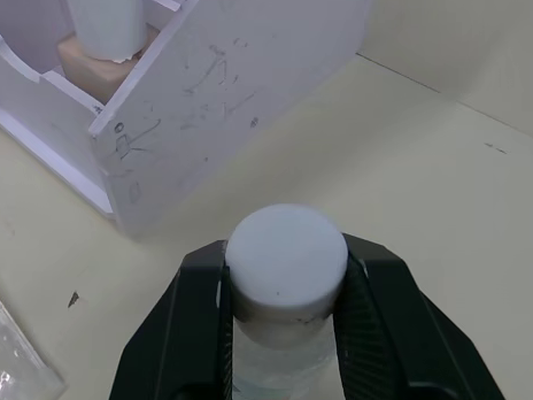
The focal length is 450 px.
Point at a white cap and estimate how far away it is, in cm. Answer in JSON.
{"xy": [285, 253], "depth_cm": 8.3}
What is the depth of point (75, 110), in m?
0.162
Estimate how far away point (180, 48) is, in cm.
15.3
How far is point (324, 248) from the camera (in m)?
0.084
